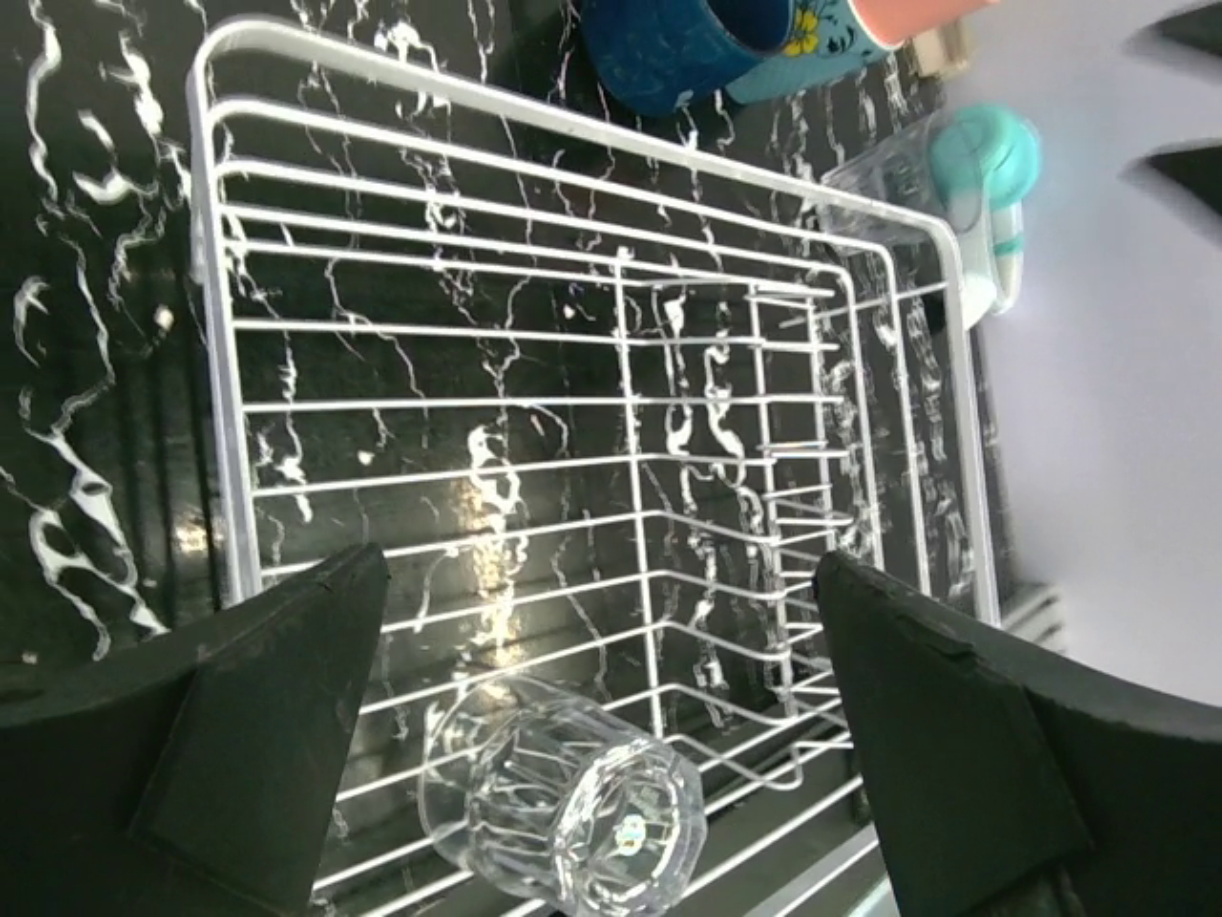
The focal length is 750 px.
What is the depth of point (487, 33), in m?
0.373
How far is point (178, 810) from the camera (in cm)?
7.8
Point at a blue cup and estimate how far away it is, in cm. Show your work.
Location: (669, 58)
Opposite edges: (592, 58), (764, 58)
Span in pixels = 764 - 592 = 172 px
True span ≈ 9.5 cm
Distance from the camera = focal length × true span / span in pixels = 750 × 9.5 / 172 = 41.4 cm
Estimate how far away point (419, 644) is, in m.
0.325
